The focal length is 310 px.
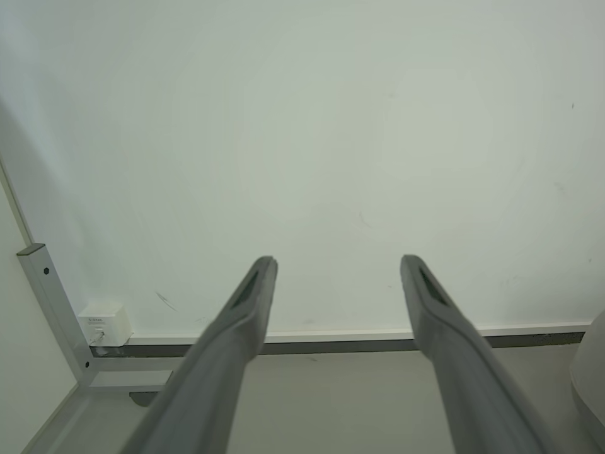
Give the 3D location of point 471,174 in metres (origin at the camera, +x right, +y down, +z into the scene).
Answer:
(0.343, -0.107, 0.594)

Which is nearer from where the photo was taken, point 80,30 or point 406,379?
point 80,30

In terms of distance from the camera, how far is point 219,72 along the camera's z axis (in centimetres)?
56.4

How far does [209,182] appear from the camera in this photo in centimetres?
63.4

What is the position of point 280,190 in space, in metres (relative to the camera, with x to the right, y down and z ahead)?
(-0.044, -0.073, 0.631)

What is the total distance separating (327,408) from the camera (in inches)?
24.91

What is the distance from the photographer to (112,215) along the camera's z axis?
0.672 m

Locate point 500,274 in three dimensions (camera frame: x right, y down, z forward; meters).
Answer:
(0.463, 0.111, 0.669)

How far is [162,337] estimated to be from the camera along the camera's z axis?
0.773 meters

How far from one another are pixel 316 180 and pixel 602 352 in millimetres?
596

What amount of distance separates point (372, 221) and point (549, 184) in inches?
14.92

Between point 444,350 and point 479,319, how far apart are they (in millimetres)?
791

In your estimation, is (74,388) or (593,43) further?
(74,388)

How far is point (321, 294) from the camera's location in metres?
0.714

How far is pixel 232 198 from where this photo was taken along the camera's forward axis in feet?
2.107

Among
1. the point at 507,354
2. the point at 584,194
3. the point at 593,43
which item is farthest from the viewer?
the point at 507,354

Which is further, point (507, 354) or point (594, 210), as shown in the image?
point (507, 354)

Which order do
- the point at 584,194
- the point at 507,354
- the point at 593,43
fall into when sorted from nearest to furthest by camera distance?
1. the point at 593,43
2. the point at 584,194
3. the point at 507,354

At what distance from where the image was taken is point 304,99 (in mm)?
569

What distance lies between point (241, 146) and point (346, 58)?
248 millimetres

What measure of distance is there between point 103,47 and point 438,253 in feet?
2.485

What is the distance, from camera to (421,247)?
2.148ft

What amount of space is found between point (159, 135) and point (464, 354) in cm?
65.6
